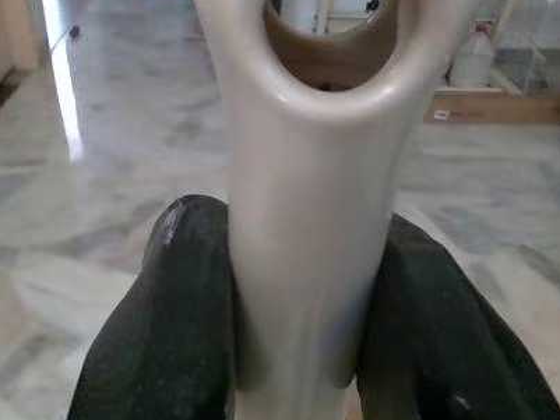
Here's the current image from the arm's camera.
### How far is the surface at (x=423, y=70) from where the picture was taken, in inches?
Its depth is about 2.5 in.

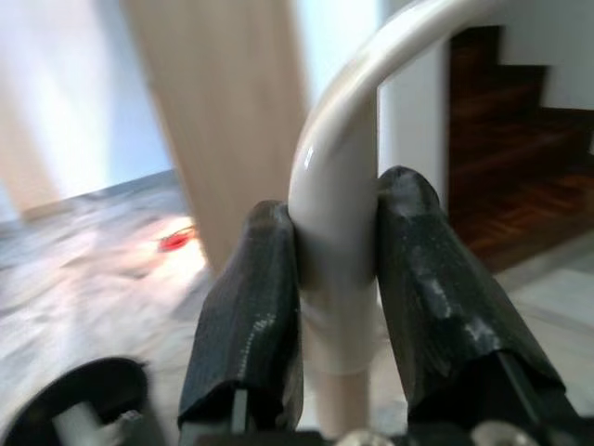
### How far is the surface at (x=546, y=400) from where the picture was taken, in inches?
Its depth is about 3.1 in.

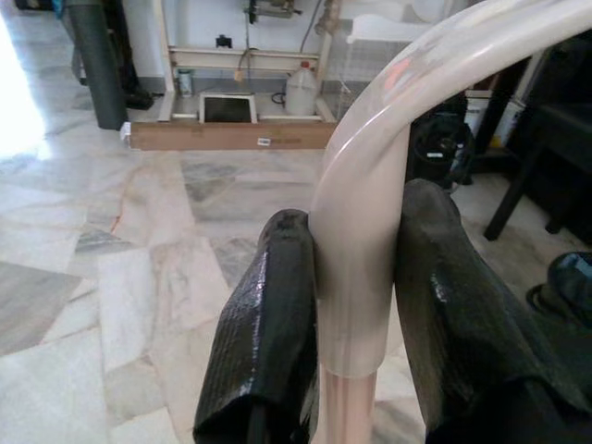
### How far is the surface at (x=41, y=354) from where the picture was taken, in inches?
Its depth is about 31.9 in.

